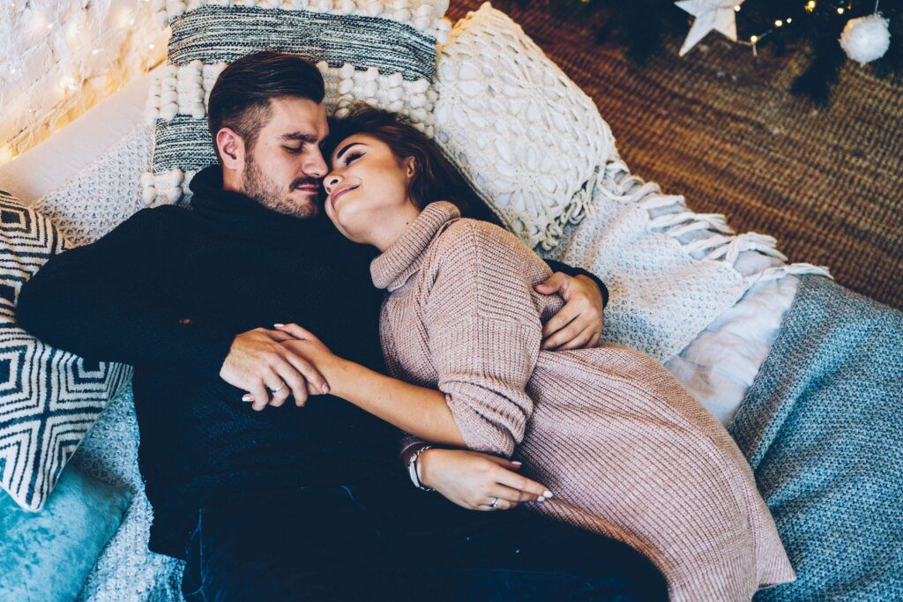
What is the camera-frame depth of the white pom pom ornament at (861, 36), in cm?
173.5
